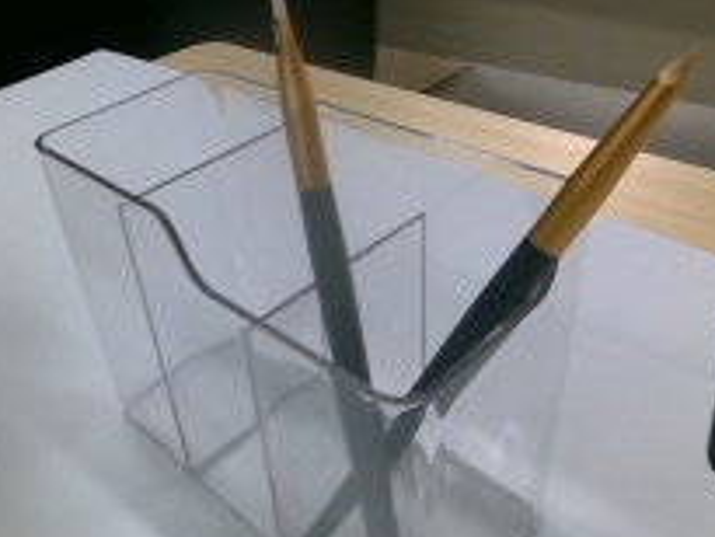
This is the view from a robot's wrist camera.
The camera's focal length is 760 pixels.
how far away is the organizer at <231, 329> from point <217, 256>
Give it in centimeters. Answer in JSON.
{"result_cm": 5.6}
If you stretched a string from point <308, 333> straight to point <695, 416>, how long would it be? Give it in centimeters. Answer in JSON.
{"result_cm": 13.5}
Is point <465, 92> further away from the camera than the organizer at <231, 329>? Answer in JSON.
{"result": true}
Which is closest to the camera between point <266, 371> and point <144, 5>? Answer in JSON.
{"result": "point <266, 371>"}
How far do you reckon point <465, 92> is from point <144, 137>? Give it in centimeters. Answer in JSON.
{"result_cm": 200.0}
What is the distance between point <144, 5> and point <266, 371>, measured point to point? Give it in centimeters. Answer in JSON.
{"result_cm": 93.4}
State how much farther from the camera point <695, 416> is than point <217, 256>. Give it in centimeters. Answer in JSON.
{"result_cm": 3.1}
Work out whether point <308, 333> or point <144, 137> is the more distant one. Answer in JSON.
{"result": "point <144, 137>"}
